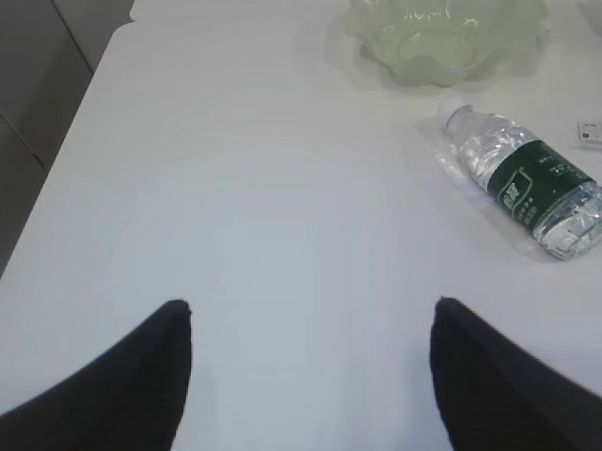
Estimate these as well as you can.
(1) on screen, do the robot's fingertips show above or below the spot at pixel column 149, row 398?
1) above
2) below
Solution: 1) above
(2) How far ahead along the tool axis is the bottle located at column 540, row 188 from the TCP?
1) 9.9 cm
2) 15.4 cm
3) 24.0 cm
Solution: 3) 24.0 cm
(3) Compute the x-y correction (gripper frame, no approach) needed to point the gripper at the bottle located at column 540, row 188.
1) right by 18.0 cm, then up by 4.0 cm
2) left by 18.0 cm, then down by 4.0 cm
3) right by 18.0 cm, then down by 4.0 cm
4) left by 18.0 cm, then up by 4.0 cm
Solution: 3) right by 18.0 cm, then down by 4.0 cm
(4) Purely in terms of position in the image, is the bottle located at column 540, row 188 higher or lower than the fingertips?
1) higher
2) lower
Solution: 1) higher
